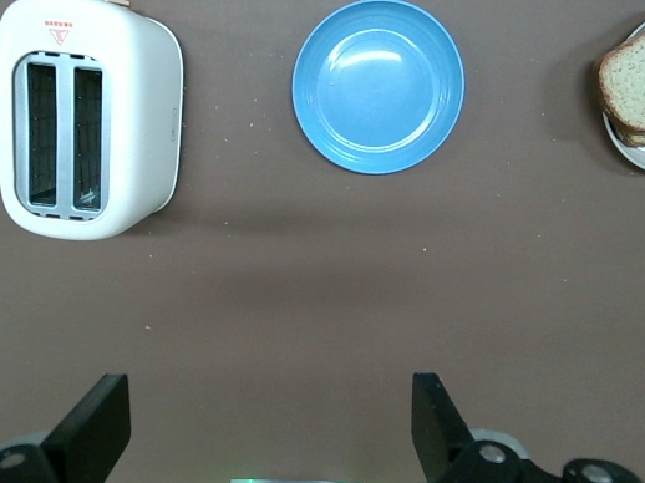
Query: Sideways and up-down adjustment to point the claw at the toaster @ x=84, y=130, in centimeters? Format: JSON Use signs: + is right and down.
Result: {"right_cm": -19.5, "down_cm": -10.3}
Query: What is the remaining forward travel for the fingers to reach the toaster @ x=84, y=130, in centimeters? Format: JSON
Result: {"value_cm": 29.5}
